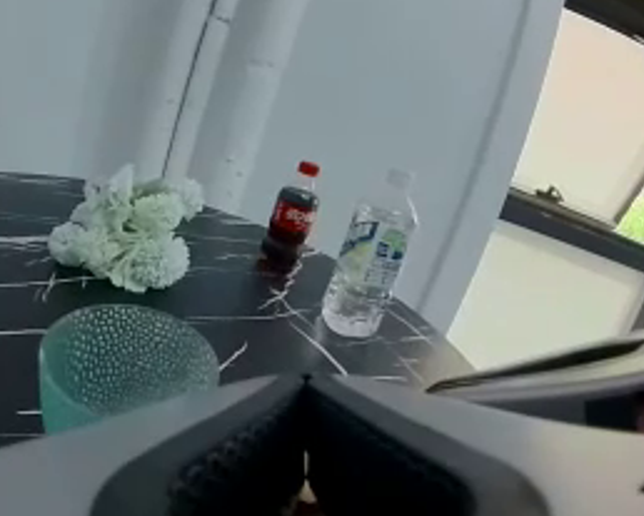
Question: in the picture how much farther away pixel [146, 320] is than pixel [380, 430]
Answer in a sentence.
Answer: The camera's distance to pixel [146, 320] is greater than its distance to pixel [380, 430] by 0.100 meters.

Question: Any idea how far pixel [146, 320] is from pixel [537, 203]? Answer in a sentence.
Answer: The distance separating pixel [146, 320] and pixel [537, 203] is roughly 1.366 meters.

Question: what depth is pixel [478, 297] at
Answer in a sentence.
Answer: The distance between the camera and pixel [478, 297] comes out to 1.323 meters.

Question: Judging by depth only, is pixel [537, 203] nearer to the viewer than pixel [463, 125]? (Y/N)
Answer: N.

